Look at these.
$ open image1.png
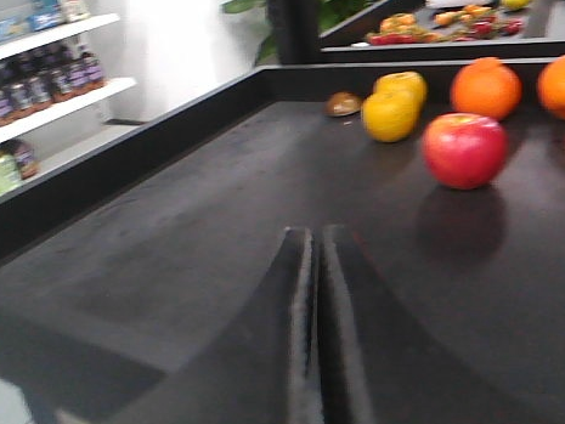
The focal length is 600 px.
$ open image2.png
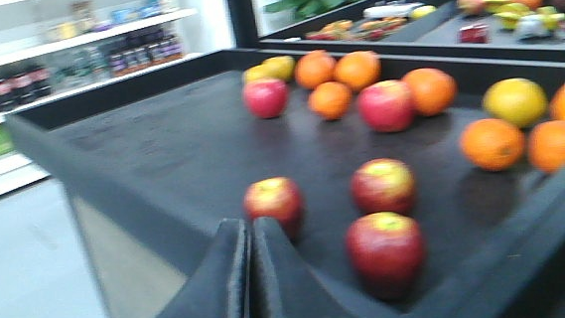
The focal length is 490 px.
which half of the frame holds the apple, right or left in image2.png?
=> Right.
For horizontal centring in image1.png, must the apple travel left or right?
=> Left.
